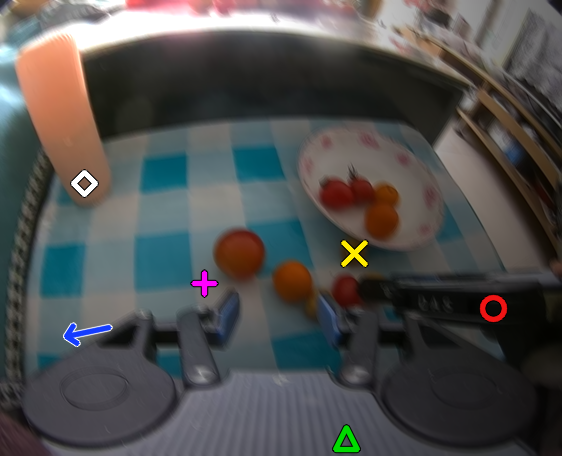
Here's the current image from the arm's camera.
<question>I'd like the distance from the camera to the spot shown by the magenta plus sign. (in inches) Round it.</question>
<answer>9 inches, roughly.</answer>
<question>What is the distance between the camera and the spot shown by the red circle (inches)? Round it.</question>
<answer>That's 3 inches.</answer>
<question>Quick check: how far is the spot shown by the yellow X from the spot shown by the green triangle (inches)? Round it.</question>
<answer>Estimated: 8 inches.</answer>
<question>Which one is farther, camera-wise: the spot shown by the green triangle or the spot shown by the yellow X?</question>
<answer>The spot shown by the yellow X.</answer>
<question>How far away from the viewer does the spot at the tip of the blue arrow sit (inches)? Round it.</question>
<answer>It's about 6 inches away.</answer>
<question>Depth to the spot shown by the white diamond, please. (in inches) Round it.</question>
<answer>About 8 inches from the camera.</answer>
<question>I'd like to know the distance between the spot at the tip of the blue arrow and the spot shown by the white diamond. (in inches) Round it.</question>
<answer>My estimate is 6 inches.</answer>
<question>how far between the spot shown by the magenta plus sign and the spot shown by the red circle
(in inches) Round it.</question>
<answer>Around 8 inches, point to point.</answer>
